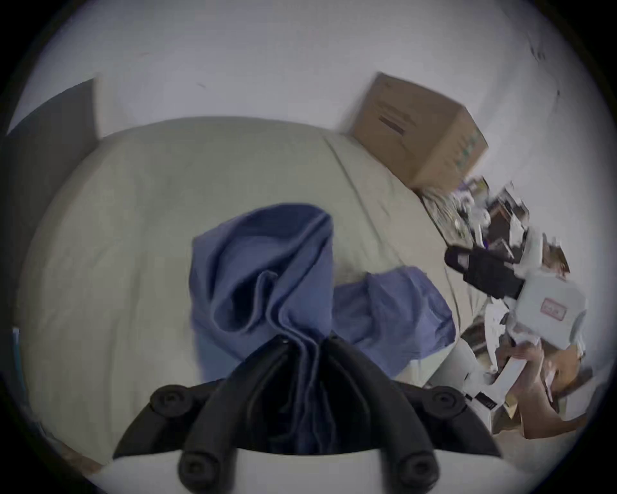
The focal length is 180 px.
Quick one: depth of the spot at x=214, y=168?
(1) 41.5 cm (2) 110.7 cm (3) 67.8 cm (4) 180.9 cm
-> 1
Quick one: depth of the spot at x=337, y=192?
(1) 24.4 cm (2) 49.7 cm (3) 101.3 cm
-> 2
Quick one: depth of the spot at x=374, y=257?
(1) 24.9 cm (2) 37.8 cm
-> 2
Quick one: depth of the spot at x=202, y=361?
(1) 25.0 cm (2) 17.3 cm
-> 2
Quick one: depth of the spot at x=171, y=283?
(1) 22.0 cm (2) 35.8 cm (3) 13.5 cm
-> 1
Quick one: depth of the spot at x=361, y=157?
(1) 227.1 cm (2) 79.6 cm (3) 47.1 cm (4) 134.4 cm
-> 2
